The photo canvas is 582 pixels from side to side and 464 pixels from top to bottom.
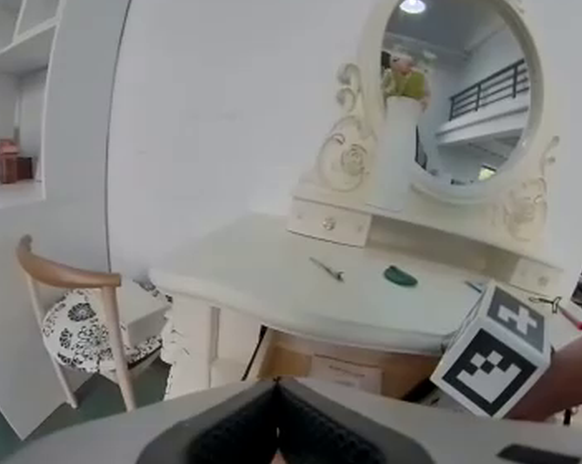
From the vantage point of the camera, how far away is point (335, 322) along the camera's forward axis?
0.245 metres

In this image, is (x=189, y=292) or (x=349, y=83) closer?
(x=189, y=292)

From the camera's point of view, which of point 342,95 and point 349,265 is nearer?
point 349,265

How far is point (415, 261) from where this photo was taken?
1.691 feet

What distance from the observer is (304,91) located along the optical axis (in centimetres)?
58.8

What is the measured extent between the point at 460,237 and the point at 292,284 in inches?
20.45

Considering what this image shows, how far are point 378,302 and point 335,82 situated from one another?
1.725 ft

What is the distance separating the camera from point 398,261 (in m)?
0.491

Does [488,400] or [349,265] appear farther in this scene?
[349,265]

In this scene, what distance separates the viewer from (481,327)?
5.66 inches

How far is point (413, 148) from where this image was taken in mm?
500

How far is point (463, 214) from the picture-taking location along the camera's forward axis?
1.890 ft

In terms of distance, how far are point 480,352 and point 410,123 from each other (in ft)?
1.538

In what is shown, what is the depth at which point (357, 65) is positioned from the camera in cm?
53.3

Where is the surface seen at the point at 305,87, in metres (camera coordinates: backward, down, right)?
(-0.584, -0.360, 0.040)

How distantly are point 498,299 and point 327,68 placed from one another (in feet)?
1.982

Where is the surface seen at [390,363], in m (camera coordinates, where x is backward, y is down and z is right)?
(-0.338, 0.198, 0.156)

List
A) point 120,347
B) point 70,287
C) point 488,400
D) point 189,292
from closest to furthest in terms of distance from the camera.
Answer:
1. point 488,400
2. point 189,292
3. point 70,287
4. point 120,347

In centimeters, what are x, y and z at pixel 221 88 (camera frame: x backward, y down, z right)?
(-62.0, -39.0, -18.1)

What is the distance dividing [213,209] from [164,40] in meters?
0.543

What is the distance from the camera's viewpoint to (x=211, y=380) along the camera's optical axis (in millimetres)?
323

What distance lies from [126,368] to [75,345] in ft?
0.521

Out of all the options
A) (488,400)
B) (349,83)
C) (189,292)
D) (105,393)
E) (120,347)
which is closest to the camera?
(488,400)
